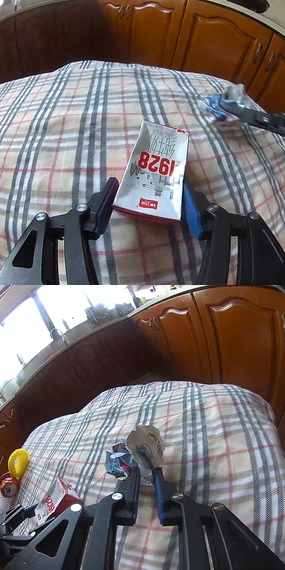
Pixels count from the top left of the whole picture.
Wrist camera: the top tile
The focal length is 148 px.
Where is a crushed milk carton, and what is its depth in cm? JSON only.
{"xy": [156, 174], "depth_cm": 11.0}
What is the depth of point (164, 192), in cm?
10.0
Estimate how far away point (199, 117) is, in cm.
20.4
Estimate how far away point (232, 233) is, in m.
0.060
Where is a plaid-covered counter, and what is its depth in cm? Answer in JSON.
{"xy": [63, 134], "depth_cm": 15.1}
